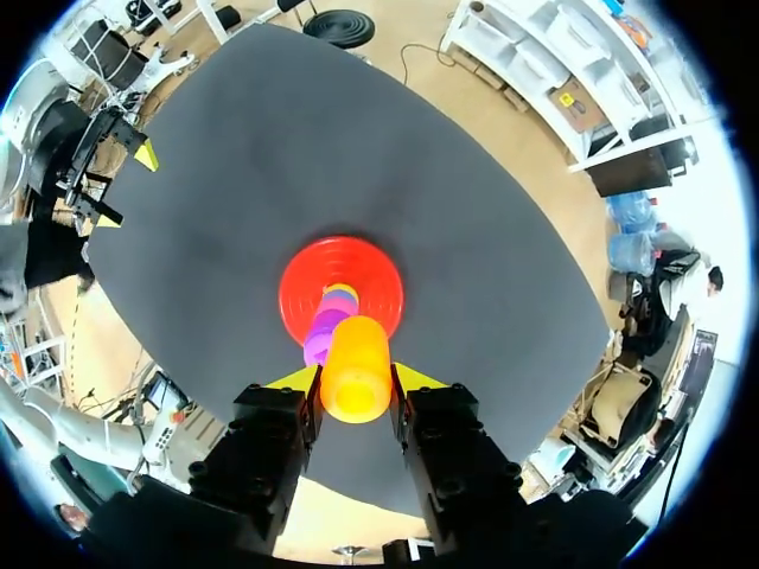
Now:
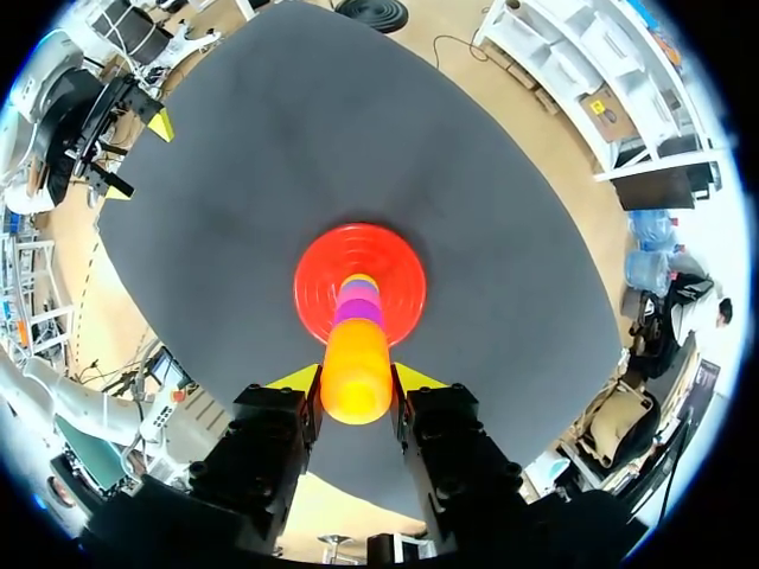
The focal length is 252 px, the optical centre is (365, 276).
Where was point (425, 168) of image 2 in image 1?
[394, 179]
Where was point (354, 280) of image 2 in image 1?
[334, 290]
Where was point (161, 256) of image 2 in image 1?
[151, 281]
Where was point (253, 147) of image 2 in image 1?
[231, 171]
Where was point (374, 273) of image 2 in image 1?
[352, 282]
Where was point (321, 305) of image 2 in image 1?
[305, 315]
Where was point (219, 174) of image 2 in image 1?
[202, 199]
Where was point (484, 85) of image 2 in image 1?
[453, 90]
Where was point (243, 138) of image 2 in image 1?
[222, 162]
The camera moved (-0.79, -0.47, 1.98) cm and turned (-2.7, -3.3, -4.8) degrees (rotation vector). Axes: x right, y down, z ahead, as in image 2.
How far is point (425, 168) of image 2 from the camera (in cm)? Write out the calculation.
Same point in image 1: (394, 179)
Lens distortion: too large to triangulate
Depth by eye: about 31.0 cm
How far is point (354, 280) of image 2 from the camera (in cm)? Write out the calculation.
Same point in image 1: (334, 290)
Lens distortion: small
Without the rotation = (334, 290) rotated by (2.7, 3.3, 4.8) degrees = (348, 276)
Disparity in x = 348 - 354 = -6 px, too small to triangulate
Depth by eye: about 28.1 cm
